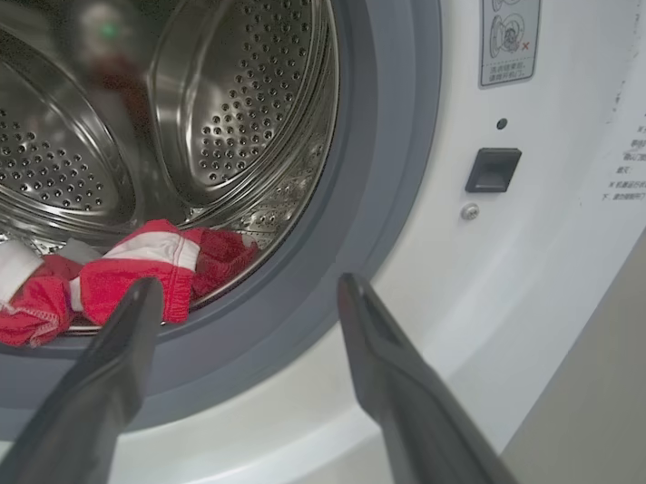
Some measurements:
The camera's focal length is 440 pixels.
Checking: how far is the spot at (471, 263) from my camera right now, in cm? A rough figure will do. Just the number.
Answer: 25
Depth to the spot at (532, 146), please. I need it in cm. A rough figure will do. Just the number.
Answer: 22
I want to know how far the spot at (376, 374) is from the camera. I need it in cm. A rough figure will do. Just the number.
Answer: 8
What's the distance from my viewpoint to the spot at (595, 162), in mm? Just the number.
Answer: 220
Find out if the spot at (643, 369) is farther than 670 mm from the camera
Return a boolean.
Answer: true
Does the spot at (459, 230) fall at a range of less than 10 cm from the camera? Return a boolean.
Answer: false
